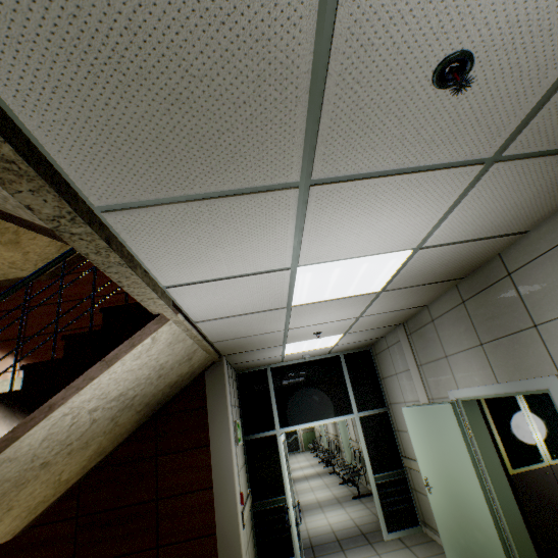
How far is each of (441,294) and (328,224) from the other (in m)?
2.76

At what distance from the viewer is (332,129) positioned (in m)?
1.27

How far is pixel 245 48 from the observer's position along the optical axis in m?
0.93

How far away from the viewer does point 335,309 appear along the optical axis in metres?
3.85

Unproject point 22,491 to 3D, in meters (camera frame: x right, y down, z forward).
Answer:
(-2.47, 2.04, 3.34)

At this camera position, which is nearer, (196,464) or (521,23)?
(521,23)

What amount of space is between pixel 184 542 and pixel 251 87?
5.26m

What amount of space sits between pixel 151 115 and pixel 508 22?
120 centimetres

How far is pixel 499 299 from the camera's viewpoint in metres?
3.15

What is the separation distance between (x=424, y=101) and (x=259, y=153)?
679 mm

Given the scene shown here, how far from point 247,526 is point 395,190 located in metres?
5.80

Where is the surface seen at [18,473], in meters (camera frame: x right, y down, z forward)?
(-2.24, 1.67, 2.98)

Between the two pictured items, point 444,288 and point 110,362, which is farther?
point 444,288

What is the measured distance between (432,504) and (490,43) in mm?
5922

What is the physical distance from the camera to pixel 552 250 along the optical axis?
2488 mm

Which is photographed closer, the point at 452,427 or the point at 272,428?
the point at 452,427

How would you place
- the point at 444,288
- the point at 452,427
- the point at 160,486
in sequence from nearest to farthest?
the point at 444,288 < the point at 452,427 < the point at 160,486

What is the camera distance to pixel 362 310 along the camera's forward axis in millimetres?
4125

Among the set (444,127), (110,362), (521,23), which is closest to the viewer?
(521,23)

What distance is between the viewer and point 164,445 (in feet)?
15.6

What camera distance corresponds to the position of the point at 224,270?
2338 mm

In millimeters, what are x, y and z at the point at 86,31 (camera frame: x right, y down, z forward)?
(-504, -651, 830)

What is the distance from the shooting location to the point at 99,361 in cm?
252
